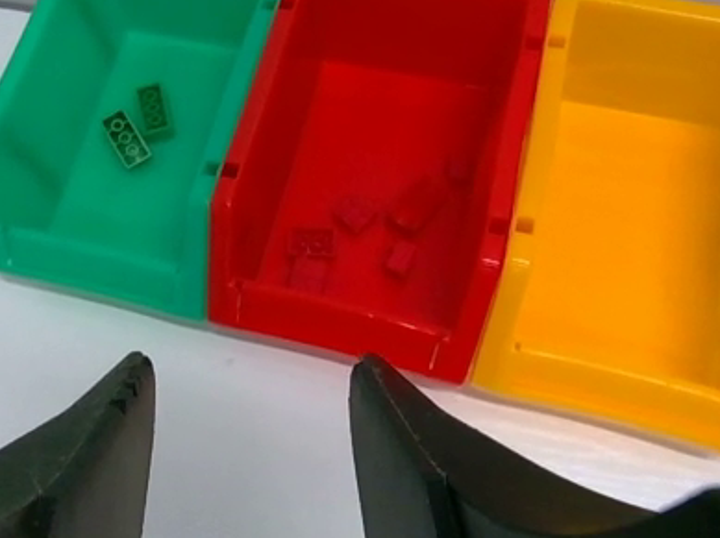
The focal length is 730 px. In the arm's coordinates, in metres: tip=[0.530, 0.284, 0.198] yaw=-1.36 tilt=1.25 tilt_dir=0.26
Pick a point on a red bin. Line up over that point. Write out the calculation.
Red bin: pixel (345, 318)
Going straight down, the gripper lands at: (320, 483)
Offset right in the picture: about 0.017 m
Offset up in the picture: about 0.065 m
Picture right, in the arm's axes = (cos(yaw), sin(yaw)) = (cos(-1.36), sin(-1.36)) = (0.209, -0.978)
Picture up, in the arm's axes = (-sin(yaw), cos(yaw)) = (0.978, 0.209)
Move = offset right * picture right + offset up * picture up = 0.017 * (0.209, -0.978) + 0.065 * (0.978, 0.209) = (0.067, -0.003) m
Goal = tip + move = (0.530, 0.284) + (0.067, -0.003) = (0.597, 0.281) m
Length of the move = sqrt(0.067^2 + (-0.003)^2) = 0.067 m
Lined up to begin with (within 0.02 m)? 0.067 >= 0.02, so no
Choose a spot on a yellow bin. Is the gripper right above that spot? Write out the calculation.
Yellow bin: pixel (622, 383)
Going straight down, the gripper lands at: (320, 483)
Offset right in the picture: about 0.127 m
Offset up in the picture: about 0.031 m
Picture right, in the arm's axes = (cos(yaw), sin(yaw)) = (cos(-1.36), sin(-1.36)) = (0.209, -0.978)
Picture up, in the arm's axes = (-sin(yaw), cos(yaw)) = (0.978, 0.209)
Move = offset right * picture right + offset up * picture up = 0.127 * (0.209, -0.978) + 0.031 * (0.978, 0.209) = (0.057, -0.118) m
Goal = tip + move = (0.530, 0.284) + (0.057, -0.118) = (0.587, 0.166) m
Length of the move = sqrt(0.057^2 + (-0.118)^2) = 0.131 m
Lined up (within 0.02 m)? 0.131 >= 0.02, so no
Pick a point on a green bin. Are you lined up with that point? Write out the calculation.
Green bin: pixel (30, 180)
Going straight down, the gripper lands at: (320, 483)
Offset right in the picture: about -0.138 m
Offset up in the picture: about 0.147 m
Picture right, in the arm's axes = (cos(yaw), sin(yaw)) = (cos(-1.36), sin(-1.36)) = (0.209, -0.978)
Picture up, in the arm's axes = (-sin(yaw), cos(yaw)) = (0.978, 0.209)
Move = offset right * picture right + offset up * picture up = -0.138 * (0.209, -0.978) + 0.147 * (0.978, 0.209) = (0.115, 0.166) m
Goal = tip + move = (0.530, 0.284) + (0.115, 0.166) = (0.645, 0.450) m
Length of the move = sqrt(0.115^2 + 0.166^2) = 0.202 m
Lined up (within 0.02 m)? 0.202 >= 0.02, so no
